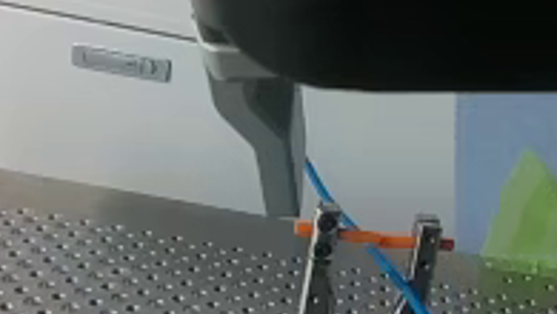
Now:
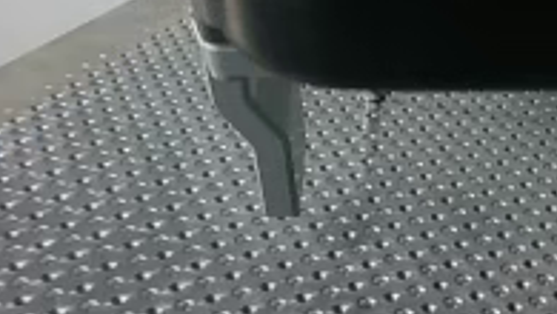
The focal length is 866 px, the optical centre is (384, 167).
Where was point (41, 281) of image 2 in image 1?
out of view
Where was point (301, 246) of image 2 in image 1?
out of view
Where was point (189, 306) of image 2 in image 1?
out of view
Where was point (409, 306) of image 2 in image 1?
out of view
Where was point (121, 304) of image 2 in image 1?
out of view
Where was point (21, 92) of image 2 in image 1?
out of view
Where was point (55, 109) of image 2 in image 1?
out of view
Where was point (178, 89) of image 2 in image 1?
out of view
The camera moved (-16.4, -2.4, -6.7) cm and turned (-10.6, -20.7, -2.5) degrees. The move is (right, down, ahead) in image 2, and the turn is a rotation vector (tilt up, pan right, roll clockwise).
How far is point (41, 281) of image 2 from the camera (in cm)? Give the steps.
In image 1: out of view, so can't triangulate
Depth by eye ≈ 43.2 cm
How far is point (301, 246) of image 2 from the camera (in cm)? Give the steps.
In image 1: out of view, so can't triangulate
Depth by eye ≈ 47.5 cm
